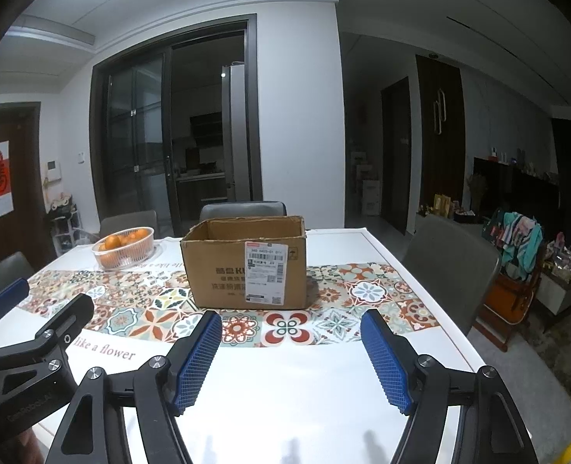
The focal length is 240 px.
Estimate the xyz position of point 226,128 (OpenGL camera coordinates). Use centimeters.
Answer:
(-47.0, 83.0, -175.6)

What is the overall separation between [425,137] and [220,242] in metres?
2.641

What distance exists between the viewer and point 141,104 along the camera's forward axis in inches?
59.80

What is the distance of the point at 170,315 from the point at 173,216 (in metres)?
1.566

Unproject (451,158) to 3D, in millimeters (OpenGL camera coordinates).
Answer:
(1910, 899, -2199)

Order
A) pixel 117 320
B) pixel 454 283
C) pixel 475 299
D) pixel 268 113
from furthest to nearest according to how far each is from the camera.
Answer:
pixel 268 113 → pixel 454 283 → pixel 117 320 → pixel 475 299

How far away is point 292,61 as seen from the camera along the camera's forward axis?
1359 mm

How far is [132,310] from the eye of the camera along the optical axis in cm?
43.9

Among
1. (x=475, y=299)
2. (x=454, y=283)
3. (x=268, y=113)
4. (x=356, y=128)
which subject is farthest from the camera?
(x=356, y=128)

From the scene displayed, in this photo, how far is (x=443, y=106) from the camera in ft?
6.423

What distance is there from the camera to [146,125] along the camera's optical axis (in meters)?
1.585

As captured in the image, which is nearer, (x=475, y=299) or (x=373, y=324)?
(x=373, y=324)

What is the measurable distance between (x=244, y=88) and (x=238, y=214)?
118.3 centimetres

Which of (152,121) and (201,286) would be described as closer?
(201,286)

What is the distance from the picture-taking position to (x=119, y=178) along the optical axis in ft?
5.637

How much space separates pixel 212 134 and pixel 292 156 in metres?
2.523

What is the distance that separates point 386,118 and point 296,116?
2344 mm

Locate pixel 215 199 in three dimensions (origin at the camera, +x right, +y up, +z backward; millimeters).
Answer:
(-1076, 507, -3561)

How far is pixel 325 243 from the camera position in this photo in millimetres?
766

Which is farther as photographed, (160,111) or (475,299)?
(160,111)

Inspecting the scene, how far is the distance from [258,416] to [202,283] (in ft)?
0.891

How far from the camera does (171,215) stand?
181.0cm

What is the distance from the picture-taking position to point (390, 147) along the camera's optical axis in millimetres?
3194
